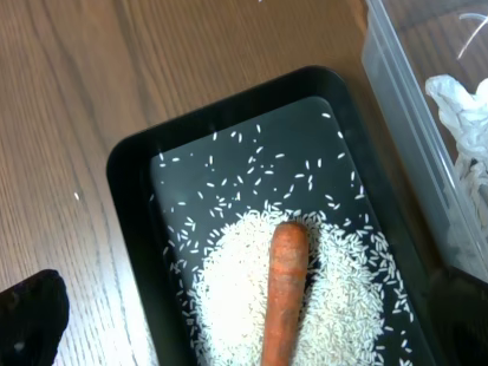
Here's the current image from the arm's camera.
Based on this wrist cam shot, is the carrot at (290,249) left of where the TCP is now? Answer yes or no.
no
Project the fingertip-to-carrot vector onto the approach axis: how long is it? Measure in millimetres.
about 139 millimetres
how far left-right is the black tray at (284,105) relative to the hand
Measure in millimetres.
right: 33 millimetres
how far till the fingertips are even with the black tray
Measure in millimetres.
about 225 millimetres
